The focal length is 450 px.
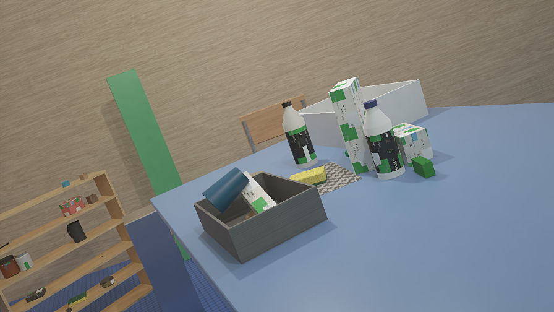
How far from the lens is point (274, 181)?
111.4 cm

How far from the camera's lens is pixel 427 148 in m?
1.053

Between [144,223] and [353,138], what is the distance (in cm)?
145.8

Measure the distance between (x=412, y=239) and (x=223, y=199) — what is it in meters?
0.445

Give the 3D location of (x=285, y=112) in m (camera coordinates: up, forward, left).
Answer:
(0.129, 1.355, -0.027)

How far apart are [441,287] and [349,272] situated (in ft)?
0.506

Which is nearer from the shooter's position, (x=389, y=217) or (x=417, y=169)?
(x=389, y=217)

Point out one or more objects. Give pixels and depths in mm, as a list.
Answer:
- sponge (311, 176): 1160 mm
- box (412, 142): 1046 mm
- bottle (298, 137): 1350 mm
- cup (226, 189): 1017 mm

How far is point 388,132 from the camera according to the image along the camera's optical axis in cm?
100.6

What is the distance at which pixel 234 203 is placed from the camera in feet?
3.793

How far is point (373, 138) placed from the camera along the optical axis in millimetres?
1012

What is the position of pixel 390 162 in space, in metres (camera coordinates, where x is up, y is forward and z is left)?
(-0.015, 1.017, -0.256)

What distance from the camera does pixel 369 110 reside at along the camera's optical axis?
39.86 inches

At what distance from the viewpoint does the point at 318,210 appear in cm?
91.7

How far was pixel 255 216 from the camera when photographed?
86.4 cm

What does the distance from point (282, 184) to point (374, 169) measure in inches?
9.34

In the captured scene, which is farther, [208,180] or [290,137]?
[208,180]
